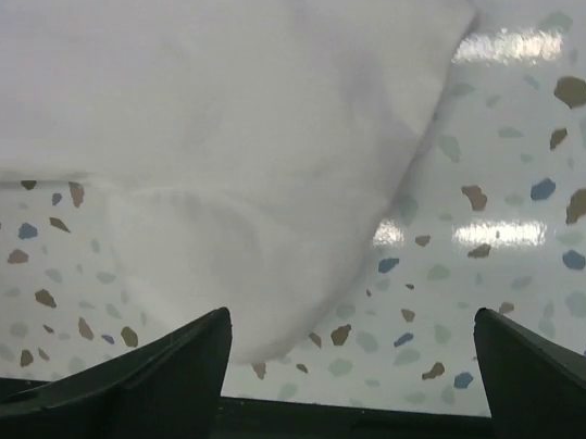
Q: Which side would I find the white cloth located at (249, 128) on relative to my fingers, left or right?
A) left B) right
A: A) left
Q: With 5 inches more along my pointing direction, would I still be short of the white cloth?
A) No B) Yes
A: B) Yes
